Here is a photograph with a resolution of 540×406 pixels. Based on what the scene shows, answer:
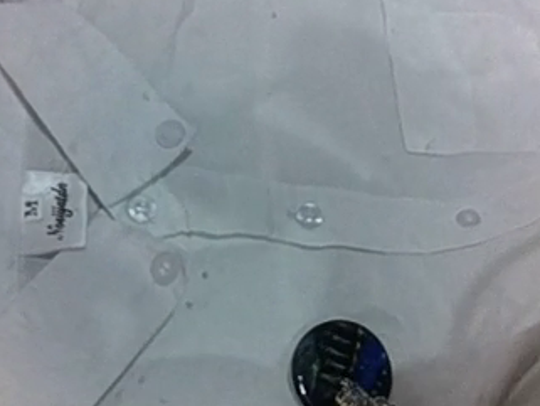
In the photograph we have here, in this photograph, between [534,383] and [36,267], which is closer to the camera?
[36,267]

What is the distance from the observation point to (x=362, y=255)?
0.823ft

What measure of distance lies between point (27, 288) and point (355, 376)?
131 millimetres

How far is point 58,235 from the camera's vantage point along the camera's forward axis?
0.663ft

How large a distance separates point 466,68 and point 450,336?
0.554 feet

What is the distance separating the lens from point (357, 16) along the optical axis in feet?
1.018

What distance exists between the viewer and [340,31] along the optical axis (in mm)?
299

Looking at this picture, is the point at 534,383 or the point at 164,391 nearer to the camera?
the point at 164,391

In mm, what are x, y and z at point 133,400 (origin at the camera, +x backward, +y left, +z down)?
(-192, 49, 70)

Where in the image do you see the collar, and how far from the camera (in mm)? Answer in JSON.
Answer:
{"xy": [61, 103], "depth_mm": 220}

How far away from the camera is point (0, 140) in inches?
8.13

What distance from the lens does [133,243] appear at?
212 mm

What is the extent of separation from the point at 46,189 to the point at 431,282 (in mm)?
174

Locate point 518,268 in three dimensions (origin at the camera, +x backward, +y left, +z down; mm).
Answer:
(-278, -130, 33)

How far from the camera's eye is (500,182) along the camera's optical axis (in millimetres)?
301

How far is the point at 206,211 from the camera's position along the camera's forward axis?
22.9 centimetres

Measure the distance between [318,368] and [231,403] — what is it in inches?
1.49
